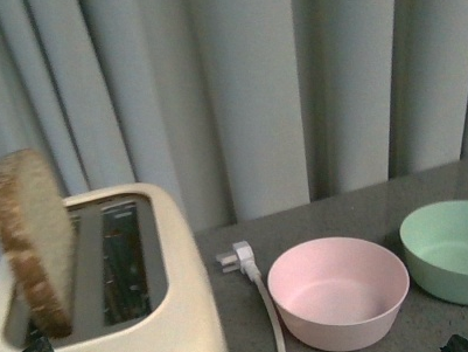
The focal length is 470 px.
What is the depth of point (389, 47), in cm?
50.5
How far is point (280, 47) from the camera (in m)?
0.481
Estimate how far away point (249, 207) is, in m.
0.593
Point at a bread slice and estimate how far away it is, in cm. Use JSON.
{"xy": [30, 223], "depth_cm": 24.7}
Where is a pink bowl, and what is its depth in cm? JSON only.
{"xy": [336, 288], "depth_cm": 44.7}
